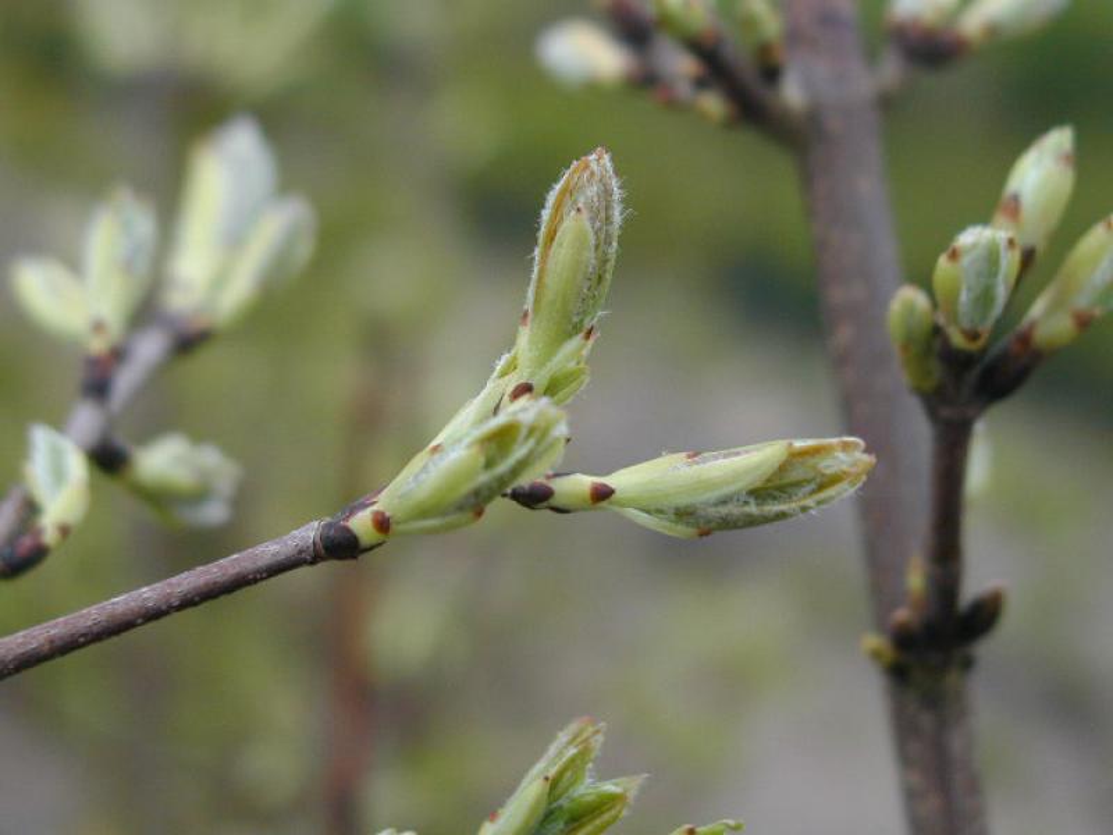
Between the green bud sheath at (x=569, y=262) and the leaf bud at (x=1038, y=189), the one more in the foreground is the green bud sheath.
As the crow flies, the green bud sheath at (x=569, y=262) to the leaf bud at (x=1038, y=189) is 0.046 metres.
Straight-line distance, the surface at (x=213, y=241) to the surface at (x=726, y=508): 0.083 metres.
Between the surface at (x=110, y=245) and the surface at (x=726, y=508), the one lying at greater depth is the surface at (x=110, y=245).
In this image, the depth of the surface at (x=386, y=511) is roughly 0.119 metres.
